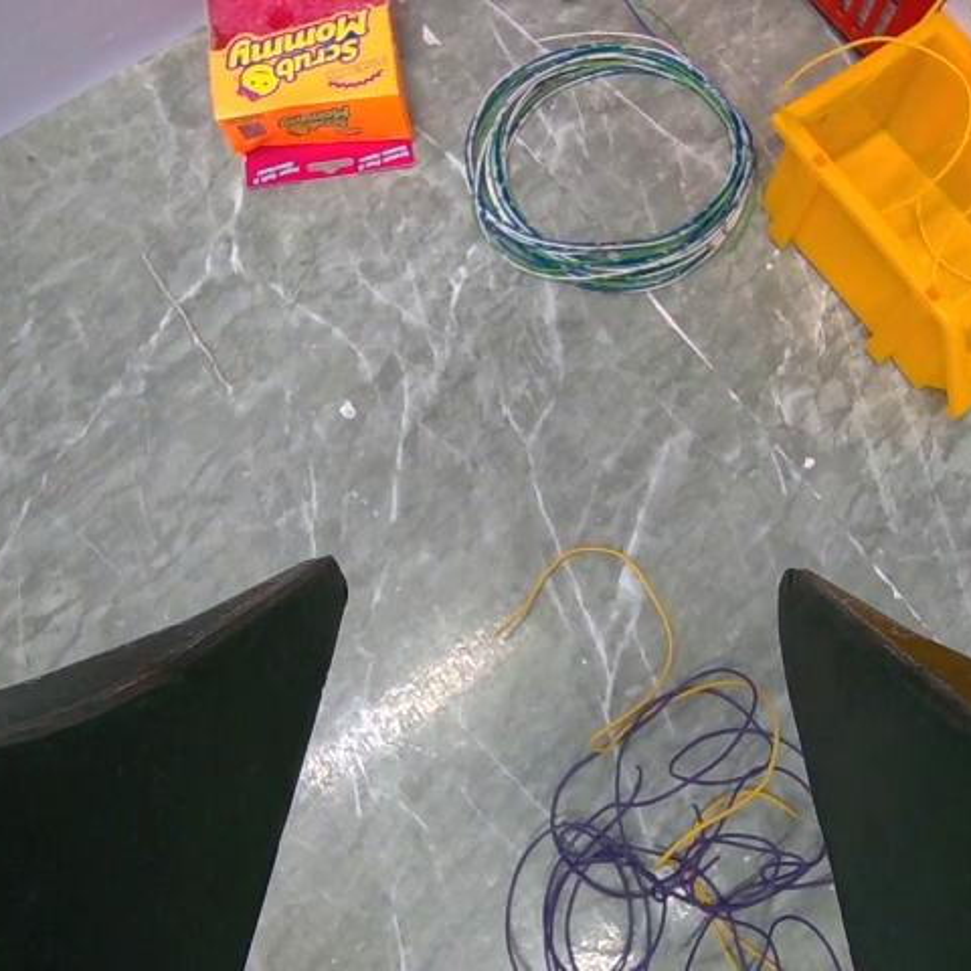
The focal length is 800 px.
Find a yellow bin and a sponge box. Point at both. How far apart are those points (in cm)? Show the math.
Yellow bin: pixel (965, 231), depth ≈ 47.6 cm
Sponge box: pixel (318, 81), depth ≈ 44.3 cm
Offset in the image plane ≈ 38.8 cm
Depth offset = 47.6 - 44.3 = 3.3 cm
Distance = √(offset in the image plane² + depth offset²) = √(38.8² + 3.3²) = 38.9 cm
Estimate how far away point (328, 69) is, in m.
0.444
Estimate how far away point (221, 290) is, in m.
0.455
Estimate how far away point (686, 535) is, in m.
0.430
